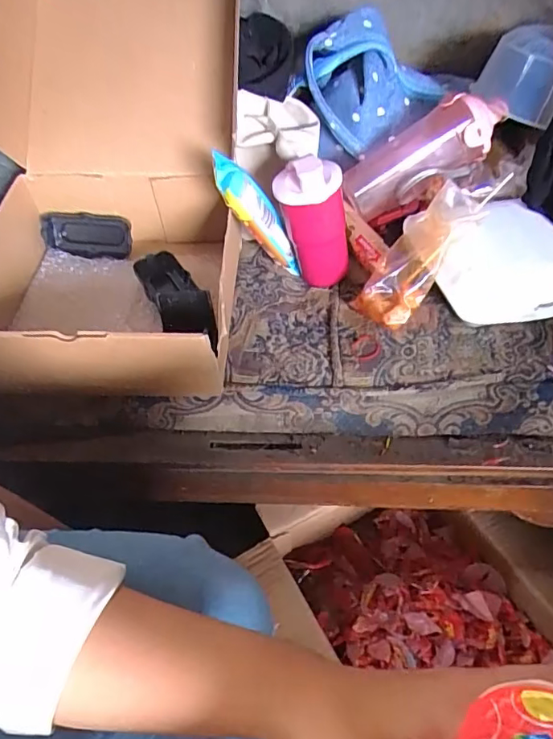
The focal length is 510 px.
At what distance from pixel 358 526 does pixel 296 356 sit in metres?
0.312

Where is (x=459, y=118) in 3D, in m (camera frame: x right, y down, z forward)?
(0.230, -0.315, 0.642)

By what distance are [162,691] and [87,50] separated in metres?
0.856

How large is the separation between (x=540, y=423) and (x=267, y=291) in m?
0.337

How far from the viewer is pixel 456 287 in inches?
21.44

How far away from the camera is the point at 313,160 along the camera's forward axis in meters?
0.537

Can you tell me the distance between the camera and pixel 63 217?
643mm

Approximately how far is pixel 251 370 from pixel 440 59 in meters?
0.605

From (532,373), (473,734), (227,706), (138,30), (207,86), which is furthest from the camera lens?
(138,30)

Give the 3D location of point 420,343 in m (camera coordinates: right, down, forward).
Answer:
(0.157, -0.028, 0.555)

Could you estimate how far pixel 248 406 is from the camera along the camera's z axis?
0.541 meters

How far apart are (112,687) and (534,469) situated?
44.4 centimetres

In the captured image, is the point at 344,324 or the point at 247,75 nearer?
the point at 344,324

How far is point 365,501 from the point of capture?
0.572 meters

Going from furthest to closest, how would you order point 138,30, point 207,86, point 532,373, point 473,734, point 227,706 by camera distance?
point 138,30 → point 207,86 → point 532,373 → point 227,706 → point 473,734

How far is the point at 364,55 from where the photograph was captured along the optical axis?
2.191 feet

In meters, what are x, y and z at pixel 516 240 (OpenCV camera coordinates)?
(0.260, -0.140, 0.553)

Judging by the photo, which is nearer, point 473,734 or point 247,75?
point 473,734

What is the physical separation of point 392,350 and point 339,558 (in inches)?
13.06

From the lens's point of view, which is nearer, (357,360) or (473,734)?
(473,734)

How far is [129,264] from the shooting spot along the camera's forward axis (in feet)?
2.064

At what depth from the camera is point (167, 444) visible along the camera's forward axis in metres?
0.547

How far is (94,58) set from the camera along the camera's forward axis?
0.763m
